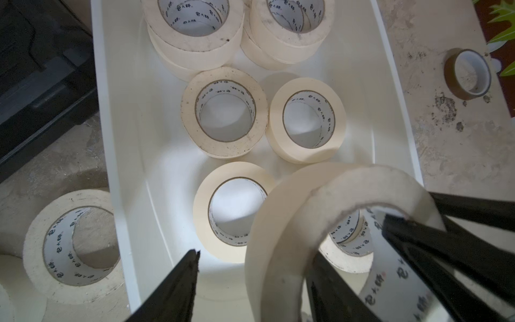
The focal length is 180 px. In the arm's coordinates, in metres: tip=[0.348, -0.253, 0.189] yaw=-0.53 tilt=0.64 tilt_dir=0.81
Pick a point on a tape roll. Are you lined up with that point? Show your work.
Tape roll: at (72, 283)
Going straight down, the gripper lands at: (255, 260)
Offset right in the picture ≈ -0.179 m
Offset up in the picture ≈ -0.060 m
Picture right, in the arm's axes = (cos(yaw), sin(yaw)) = (cos(-0.53), sin(-0.53)) = (0.863, -0.506)
Picture up, in the arm's axes = (-sin(yaw), cos(yaw)) = (0.506, 0.863)
Move = offset right · picture right + offset up · picture up = -0.179 · (0.863, -0.506) + (-0.060) · (0.506, 0.863) = (-0.185, 0.039) m
Target = tip + move = (0.348, -0.253) + (-0.185, 0.039) = (0.163, -0.214) m
Length of the move = √((-0.185)² + 0.039²) = 0.189 m
Lined up (within 0.02 m)? 0.189 ≥ 0.02, so no
